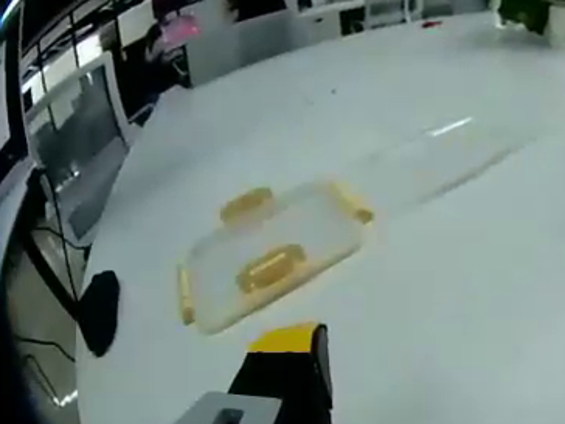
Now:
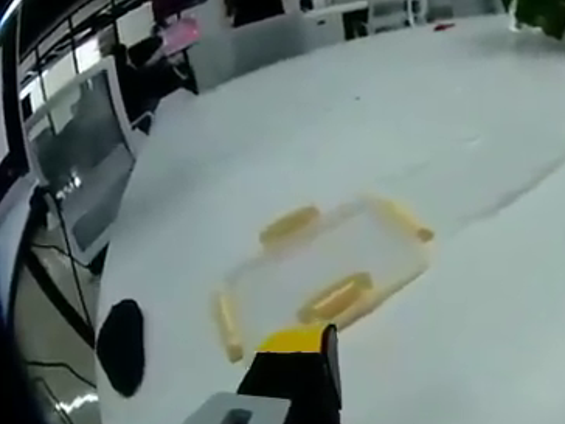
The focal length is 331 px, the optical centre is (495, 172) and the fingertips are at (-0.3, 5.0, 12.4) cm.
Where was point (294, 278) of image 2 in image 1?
[244, 251]
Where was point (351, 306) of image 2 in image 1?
[286, 276]
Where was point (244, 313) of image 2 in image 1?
[199, 282]
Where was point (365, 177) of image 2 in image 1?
[332, 165]
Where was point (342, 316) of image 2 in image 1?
[278, 284]
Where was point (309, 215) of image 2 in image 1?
[263, 195]
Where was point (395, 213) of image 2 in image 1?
[339, 195]
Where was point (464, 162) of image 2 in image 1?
[421, 149]
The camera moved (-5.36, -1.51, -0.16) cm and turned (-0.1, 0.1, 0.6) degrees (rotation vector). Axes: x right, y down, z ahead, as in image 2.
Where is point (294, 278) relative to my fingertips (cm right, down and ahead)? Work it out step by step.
In image 1: (244, 251)
Lens distortion: too large to triangulate
Depth ≈ 22.8 cm
Right of the camera ≈ -16.9 cm
Down from the camera ≈ 8.9 cm
Offset = (right, down, depth) - fingertips = (-16.9, 8.9, 22.8) - (-0.3, 5.0, 12.4) = (-16.6, 3.9, 10.4) cm
Would closing now pinch that exact spot? no
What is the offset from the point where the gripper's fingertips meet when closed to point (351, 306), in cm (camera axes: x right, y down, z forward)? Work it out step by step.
In image 1: (286, 276)
Lens distortion: too large to triangulate
Depth ≈ 19.8 cm
Right of the camera ≈ -9.9 cm
Down from the camera ≈ 9.3 cm
Offset = (right, down, depth) - fingertips = (-9.9, 9.3, 19.8) - (-0.3, 5.0, 12.4) = (-9.6, 4.3, 7.4) cm
Would closing now pinch that exact spot? no
